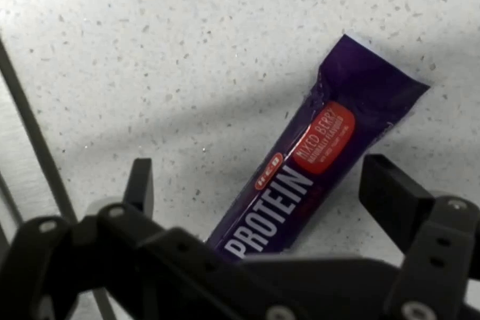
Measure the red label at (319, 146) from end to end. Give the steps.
Actual size ≈ 3.5 cm
Edge pixels: (304, 169), (346, 108)
Size in pixels = √((346 − 304)² + (169 − 108)²) = 74 px
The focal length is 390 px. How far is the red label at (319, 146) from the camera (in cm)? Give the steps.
Depth = focal length × actual size ÷ size in pixels = 390 × 3.5 ÷ 74 = 18.4 cm
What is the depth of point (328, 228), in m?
0.216
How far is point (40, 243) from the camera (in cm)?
9.9
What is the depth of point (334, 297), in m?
0.083
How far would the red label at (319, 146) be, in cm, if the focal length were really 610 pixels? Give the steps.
Depth = focal length × actual size ÷ size in pixels = 610 × 3.5 ÷ 74 = 28.9 cm
